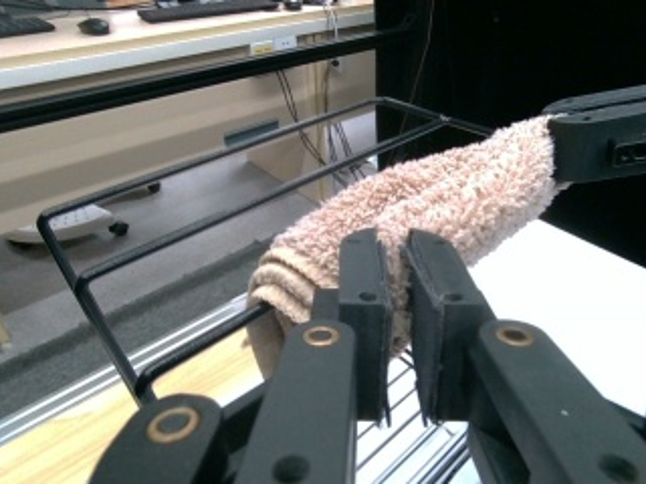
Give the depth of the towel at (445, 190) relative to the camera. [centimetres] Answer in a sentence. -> The towel at (445, 190) sits about 12.6 cm away.
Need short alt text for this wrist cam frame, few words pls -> Robot grippers handling a pink towel on a black wire rack
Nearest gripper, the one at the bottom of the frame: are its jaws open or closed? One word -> Open
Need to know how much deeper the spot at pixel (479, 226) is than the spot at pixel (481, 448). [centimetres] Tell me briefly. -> by 5.6 cm
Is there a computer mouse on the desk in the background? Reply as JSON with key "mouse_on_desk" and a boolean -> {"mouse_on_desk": true}
